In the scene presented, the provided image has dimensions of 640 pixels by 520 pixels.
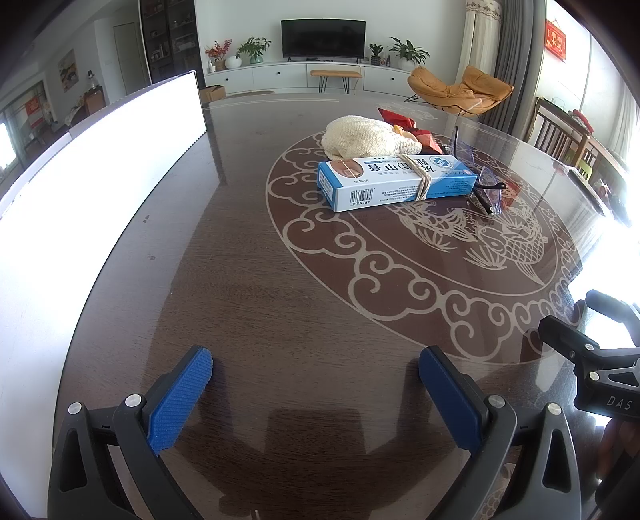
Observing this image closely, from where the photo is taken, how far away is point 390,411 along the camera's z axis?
97mm

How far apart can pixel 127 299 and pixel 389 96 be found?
2.825 m

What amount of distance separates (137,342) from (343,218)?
0.513 ft

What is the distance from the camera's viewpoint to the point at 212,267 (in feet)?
0.474

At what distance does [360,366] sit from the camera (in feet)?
0.361

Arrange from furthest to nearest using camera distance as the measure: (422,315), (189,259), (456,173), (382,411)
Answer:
(456,173) → (189,259) → (422,315) → (382,411)

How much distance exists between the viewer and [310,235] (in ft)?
0.522

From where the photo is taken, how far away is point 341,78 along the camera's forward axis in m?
1.875

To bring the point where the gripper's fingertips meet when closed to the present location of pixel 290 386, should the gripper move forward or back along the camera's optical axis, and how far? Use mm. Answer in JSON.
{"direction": "back", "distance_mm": 25}

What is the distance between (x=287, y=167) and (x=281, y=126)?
12.1 cm

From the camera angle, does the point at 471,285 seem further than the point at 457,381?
Yes

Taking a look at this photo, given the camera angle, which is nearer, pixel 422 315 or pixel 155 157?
pixel 422 315

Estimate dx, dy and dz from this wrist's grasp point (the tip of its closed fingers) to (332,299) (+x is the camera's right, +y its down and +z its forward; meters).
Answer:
(0.011, -0.024, 0.001)

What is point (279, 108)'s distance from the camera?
1.105 ft

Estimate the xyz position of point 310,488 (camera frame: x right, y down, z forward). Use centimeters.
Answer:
(-0.1, 9.0, 7.7)

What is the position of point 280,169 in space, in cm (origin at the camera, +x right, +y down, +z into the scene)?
(-3.0, -9.9, 20.9)

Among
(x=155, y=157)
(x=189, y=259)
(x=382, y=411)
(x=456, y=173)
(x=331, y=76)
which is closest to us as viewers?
(x=382, y=411)

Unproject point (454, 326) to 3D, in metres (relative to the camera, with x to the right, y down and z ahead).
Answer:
(0.079, 0.027, 0.120)

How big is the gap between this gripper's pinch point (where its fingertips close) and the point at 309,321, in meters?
0.015

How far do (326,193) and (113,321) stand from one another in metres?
0.175

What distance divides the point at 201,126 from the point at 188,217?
0.201 metres

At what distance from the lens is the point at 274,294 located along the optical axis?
0.134 meters

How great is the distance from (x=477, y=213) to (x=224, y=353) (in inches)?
8.77

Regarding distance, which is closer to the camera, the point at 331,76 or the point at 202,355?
the point at 202,355

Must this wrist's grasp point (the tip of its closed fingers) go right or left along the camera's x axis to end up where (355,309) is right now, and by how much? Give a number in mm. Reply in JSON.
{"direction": "right", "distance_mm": 22}

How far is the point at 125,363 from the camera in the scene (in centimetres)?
10.6

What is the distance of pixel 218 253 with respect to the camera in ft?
0.496
